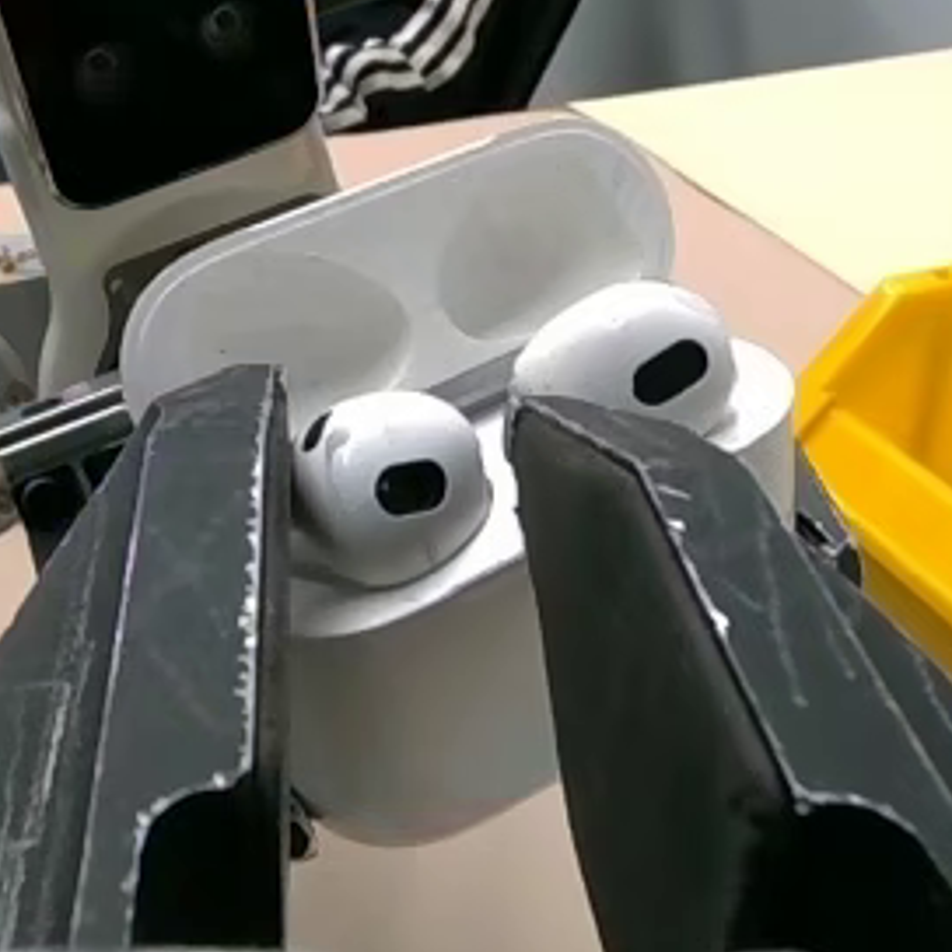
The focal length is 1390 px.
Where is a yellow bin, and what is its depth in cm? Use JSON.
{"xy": [943, 404], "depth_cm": 40.8}
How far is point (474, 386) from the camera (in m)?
0.13
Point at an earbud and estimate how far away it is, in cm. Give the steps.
Pixel: (390, 481)
Edge pixels: (368, 398), (412, 575)
Size in pixels = sqrt((412 - 368)^2 + (575 - 398)^2) = 182 px
True size: about 1.4 cm
Distance from the camera = focal length * true size / size in pixels = 1390 * 1.4 / 182 = 10.7 cm
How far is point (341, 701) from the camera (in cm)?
11.1
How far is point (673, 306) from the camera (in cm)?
12.0
